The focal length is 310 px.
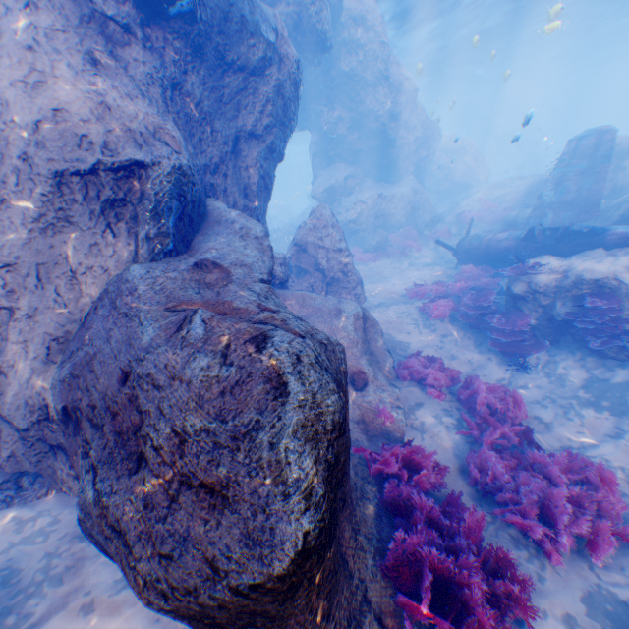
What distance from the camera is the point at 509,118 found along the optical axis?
4594cm

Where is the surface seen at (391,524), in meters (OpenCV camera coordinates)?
(0.94, 2.57, 3.85)

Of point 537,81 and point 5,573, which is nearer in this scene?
point 5,573

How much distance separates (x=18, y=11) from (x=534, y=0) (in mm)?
30208

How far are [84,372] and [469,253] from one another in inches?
559

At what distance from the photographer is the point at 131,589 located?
336 centimetres

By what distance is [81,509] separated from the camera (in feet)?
9.23

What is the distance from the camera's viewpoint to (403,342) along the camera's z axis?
1027 centimetres

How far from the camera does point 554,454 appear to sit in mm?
5145

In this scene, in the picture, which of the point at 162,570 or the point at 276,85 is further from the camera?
the point at 276,85

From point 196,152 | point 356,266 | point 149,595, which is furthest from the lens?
point 356,266

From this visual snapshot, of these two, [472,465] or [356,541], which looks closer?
[356,541]

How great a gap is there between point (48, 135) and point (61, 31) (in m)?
2.02

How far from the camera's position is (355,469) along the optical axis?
14.2ft

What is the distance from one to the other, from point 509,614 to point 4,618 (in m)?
4.80

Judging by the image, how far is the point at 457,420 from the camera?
263 inches

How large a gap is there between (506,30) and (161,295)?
3569 cm

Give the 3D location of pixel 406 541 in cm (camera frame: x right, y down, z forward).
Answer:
(93, 230, 320)

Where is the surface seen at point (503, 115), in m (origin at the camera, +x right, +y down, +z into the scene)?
(27.82, -29.27, 46.25)

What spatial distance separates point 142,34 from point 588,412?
11.8m

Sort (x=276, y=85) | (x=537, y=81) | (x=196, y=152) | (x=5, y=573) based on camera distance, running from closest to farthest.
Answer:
(x=5, y=573) → (x=196, y=152) → (x=276, y=85) → (x=537, y=81)

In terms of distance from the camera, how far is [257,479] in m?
2.15

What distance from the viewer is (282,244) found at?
2352 cm
